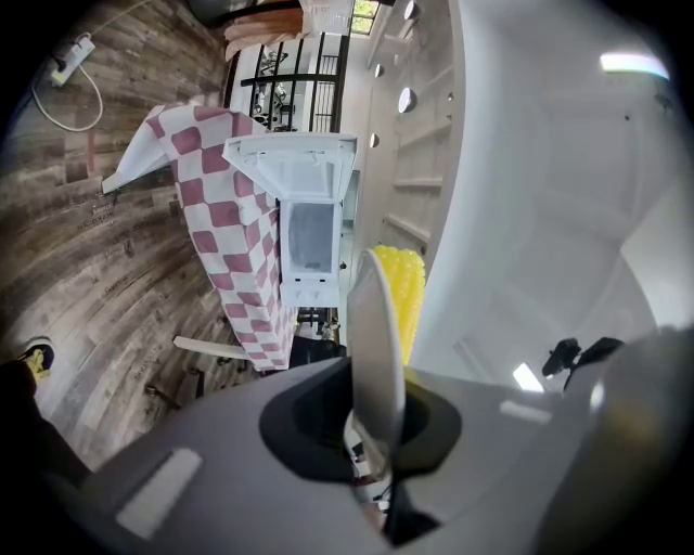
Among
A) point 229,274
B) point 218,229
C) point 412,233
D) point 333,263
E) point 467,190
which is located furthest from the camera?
point 412,233

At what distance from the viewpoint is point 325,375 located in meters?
0.082

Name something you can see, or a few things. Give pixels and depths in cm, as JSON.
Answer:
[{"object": "corn", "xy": [403, 294], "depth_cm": 10.8}]

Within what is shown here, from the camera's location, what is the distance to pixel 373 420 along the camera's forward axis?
0.077 m

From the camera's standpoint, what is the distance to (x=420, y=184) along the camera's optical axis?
3909 mm

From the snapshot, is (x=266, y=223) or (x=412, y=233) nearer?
(x=266, y=223)

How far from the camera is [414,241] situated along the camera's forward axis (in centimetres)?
451.8

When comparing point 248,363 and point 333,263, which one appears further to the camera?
point 248,363

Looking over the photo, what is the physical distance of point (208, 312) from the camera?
1053 mm

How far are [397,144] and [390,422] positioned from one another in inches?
247.93

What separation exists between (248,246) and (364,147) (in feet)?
18.677

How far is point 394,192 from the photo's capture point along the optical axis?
5.205 metres

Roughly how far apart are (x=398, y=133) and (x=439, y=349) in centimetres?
624.2

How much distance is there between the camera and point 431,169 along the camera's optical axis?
136.38 inches

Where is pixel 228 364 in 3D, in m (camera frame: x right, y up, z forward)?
(-1.142, -0.830, 1.222)

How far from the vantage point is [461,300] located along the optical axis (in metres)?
2.163

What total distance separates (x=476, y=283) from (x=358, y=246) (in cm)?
468.0

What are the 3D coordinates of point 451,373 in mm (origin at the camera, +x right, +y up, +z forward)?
(2163, -2059, 2849)
